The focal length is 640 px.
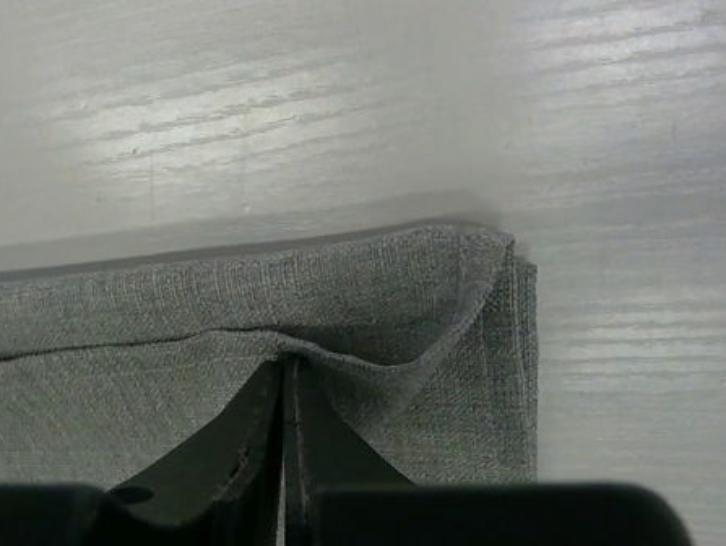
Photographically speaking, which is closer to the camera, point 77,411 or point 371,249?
point 371,249

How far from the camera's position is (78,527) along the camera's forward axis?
3.1 centimetres

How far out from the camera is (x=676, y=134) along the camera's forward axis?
0.457ft

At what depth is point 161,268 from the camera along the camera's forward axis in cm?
15.3

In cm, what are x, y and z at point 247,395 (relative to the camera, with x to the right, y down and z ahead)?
(-2.1, 2.2, 11.6)

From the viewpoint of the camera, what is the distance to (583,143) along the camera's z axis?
0.465 ft

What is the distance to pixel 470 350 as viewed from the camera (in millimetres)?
148

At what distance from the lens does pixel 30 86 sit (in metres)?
0.15

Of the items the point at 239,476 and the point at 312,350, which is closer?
the point at 239,476

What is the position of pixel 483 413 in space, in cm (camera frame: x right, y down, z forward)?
(2.8, 3.3, 15.3)

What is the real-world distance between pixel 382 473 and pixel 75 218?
116 millimetres

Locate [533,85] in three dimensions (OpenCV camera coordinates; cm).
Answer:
(3.6, -4.0, 14.0)

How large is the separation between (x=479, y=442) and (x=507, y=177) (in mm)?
63

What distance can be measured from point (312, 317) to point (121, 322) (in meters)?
0.05

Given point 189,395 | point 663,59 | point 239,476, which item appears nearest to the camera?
point 239,476

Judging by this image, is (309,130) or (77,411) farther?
(77,411)

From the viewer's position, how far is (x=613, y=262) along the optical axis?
14.7cm

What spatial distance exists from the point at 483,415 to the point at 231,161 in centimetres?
8.4

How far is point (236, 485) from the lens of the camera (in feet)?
0.25

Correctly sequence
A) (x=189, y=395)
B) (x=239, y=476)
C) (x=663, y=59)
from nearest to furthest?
(x=239, y=476) < (x=663, y=59) < (x=189, y=395)

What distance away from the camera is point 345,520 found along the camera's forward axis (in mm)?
33

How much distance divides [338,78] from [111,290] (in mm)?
75
